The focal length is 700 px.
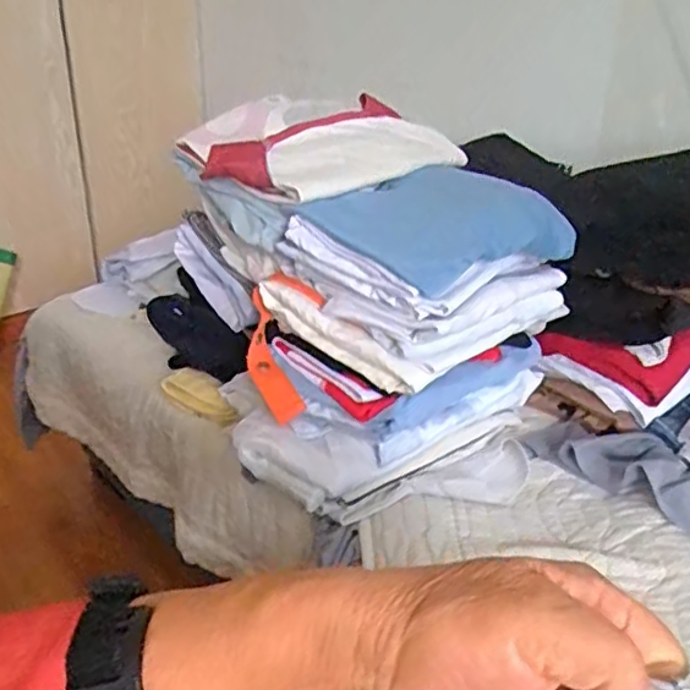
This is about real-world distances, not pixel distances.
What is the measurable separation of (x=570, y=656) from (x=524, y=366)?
24.30 inches

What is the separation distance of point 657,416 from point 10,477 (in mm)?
1326

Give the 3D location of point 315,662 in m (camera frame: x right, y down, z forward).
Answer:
(-0.010, 0.110, 0.242)

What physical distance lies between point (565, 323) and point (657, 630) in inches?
24.39

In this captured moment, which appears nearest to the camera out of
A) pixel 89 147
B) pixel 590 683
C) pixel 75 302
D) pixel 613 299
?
pixel 590 683

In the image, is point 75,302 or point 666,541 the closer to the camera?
point 666,541

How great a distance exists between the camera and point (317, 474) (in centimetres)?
67.3

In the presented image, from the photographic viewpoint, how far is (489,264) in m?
0.644

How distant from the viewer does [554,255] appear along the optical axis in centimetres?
70.6

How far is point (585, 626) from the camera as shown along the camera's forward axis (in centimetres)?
21.1

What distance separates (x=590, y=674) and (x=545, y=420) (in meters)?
0.665

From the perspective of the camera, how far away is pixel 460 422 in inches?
29.73

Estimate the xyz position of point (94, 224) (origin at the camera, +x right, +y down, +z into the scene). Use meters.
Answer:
(-0.798, -0.384, 2.222)

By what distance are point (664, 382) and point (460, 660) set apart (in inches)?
26.05

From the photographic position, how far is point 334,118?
32.19 inches

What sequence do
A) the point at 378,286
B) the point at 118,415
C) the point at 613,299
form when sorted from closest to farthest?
the point at 378,286 < the point at 613,299 < the point at 118,415

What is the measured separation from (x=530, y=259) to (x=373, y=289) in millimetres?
175

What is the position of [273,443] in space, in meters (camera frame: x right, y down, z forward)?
(-0.070, 0.097, 0.686)

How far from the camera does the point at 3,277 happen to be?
68.80 inches

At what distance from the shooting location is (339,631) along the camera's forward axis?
23.8 cm

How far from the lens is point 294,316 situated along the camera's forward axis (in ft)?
2.350

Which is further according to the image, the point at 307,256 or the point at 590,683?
the point at 307,256

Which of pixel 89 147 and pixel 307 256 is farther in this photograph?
pixel 89 147
